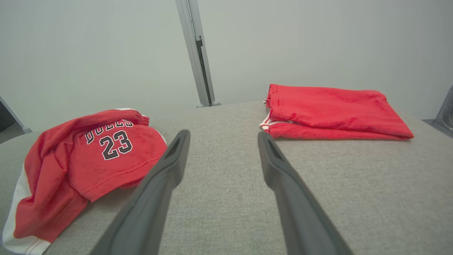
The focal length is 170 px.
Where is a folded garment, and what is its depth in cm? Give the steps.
Pixel: (332, 111)
Edges: (268, 110), (401, 118)
Span in the image = sqrt((401 - 268)**2 + (118 - 110)**2) = 133 px
Physical span ~ 20.0 cm
Depth = focal length * physical span / span in the image = 170 * 20.0 / 133 = 25.6 cm
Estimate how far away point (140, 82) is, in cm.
69.4
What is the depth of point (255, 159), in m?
0.24
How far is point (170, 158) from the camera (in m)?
0.08
